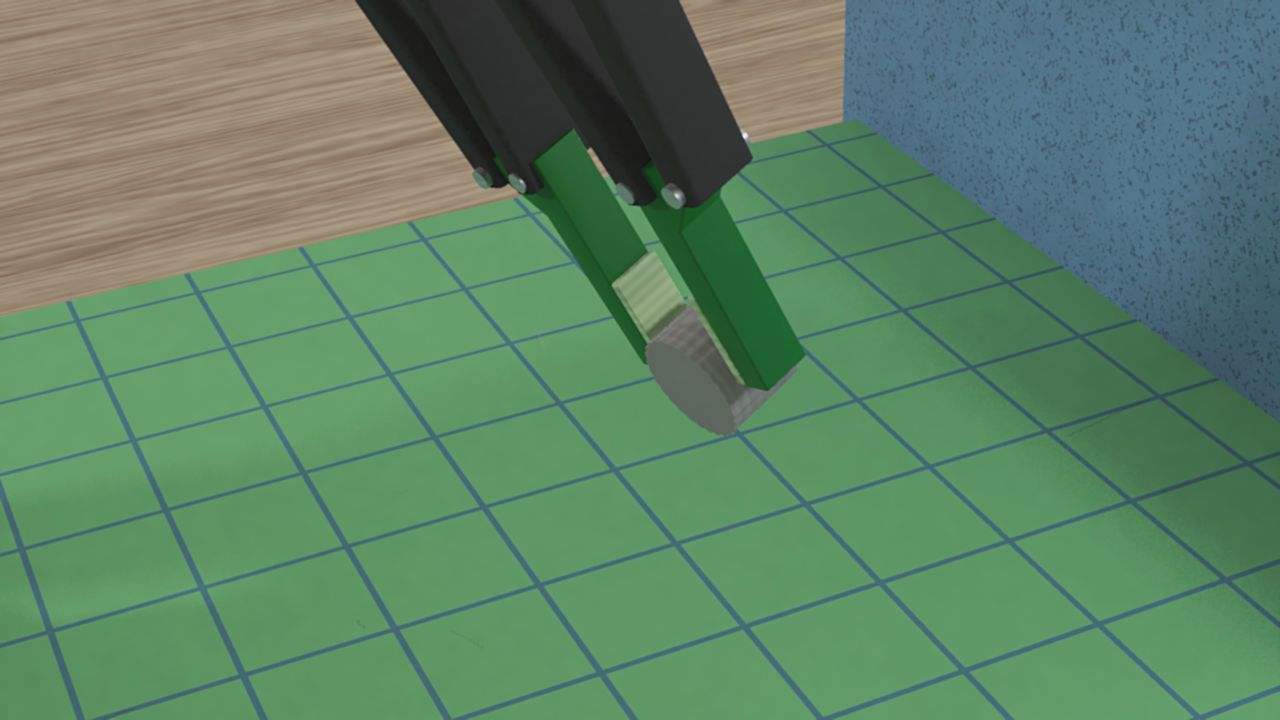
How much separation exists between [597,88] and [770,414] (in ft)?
1.103

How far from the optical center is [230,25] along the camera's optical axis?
321.2 cm

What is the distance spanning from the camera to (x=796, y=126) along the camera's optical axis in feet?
9.262

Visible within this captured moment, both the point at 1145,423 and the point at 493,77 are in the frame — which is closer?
the point at 493,77

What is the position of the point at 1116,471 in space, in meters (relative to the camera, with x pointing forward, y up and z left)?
(0.648, -0.036, -0.152)

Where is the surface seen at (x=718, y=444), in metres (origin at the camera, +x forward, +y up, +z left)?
(0.668, -0.028, -0.026)

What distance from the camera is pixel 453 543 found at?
2.052ft

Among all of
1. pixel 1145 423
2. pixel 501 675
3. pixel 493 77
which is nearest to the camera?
pixel 493 77

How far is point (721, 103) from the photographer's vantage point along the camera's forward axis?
1.148ft

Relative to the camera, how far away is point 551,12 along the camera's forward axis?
13.85 inches

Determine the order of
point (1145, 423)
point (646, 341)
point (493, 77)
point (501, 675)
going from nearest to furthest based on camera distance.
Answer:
point (493, 77)
point (646, 341)
point (501, 675)
point (1145, 423)

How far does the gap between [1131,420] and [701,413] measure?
12.04 inches

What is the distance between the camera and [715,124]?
35.0 centimetres

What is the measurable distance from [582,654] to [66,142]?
2.436 metres

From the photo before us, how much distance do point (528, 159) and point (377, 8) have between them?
0.042 metres

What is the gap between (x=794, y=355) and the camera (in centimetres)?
38.8

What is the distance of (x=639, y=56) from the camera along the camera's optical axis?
0.337 m

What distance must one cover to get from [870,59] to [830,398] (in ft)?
0.731

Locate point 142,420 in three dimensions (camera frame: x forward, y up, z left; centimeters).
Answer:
(69.1, -2.1, 16.9)

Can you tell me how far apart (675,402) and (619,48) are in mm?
99

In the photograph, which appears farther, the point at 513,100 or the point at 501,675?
the point at 501,675

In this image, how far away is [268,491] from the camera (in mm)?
653

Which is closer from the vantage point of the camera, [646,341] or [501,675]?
[646,341]
